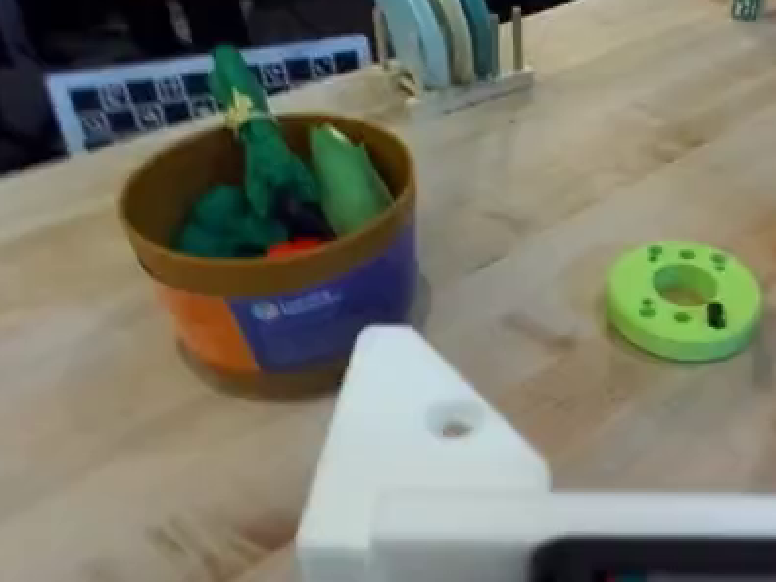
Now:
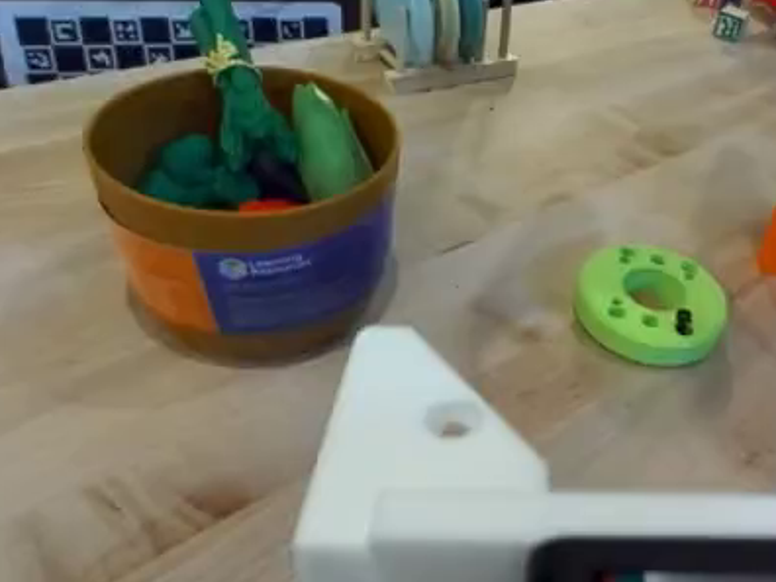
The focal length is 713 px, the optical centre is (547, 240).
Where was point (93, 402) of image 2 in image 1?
[153, 450]
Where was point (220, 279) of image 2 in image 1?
[255, 322]
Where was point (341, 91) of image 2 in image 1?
[356, 127]
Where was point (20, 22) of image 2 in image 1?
[73, 93]
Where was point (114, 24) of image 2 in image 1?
[158, 84]
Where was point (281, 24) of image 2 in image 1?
[313, 62]
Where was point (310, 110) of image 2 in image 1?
[328, 150]
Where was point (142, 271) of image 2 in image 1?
[186, 321]
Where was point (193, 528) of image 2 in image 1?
[248, 560]
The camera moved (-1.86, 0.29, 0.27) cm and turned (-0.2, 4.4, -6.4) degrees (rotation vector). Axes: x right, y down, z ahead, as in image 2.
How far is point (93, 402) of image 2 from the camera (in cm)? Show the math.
Match in image 1: (153, 450)
Lens distortion: small
With the camera's turn undone = (153, 450) rotated by (0.2, -4.4, 6.4) degrees = (56, 407)
Parallax in x = 56 - 93 = -37 px
Pixels from centre = 56 - 547 = -491 px
Depth = (focal length * move right - pixels from centre * move ahead) / parallax = (713 * (-1.86) - (-491) * 0.27) / (-37) = (-1326.18 - (-132.57)) / (-37) = -1193.61 / (-37) = 32.3 cm
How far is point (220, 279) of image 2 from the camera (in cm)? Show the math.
Match in image 1: (255, 322)
Lens distortion: small
With the camera's turn undone = (255, 322) rotated by (0.2, -4.4, 6.4) degrees = (181, 285)
Parallax in x = 181 - 220 = -39 px
Pixels from centre = 181 - 547 = -366 px
Depth = (focal length * move right - pixels from centre * move ahead) / parallax = (713 * (-1.86) - (-366) * 0.27) / (-39) = (-1326.18 - (-98.82)) / (-39) = -1227.36 / (-39) = 31.5 cm
